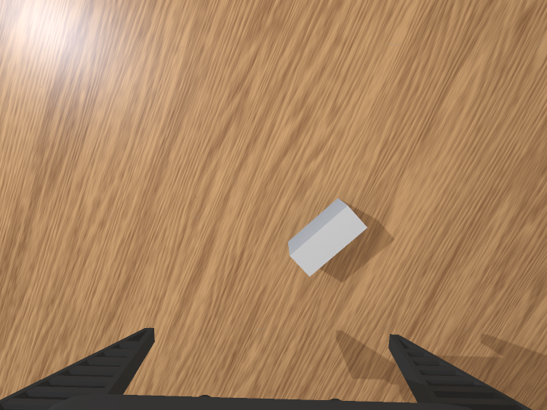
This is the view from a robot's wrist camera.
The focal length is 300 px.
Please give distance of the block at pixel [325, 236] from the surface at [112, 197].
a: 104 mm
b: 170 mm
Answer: b
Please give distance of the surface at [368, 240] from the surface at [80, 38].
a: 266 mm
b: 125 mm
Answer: a
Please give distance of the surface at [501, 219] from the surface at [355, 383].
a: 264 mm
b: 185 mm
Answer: b
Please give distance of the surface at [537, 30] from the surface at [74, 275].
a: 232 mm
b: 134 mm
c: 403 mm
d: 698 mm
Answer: c
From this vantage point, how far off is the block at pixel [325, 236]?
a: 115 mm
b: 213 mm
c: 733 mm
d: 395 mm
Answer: b
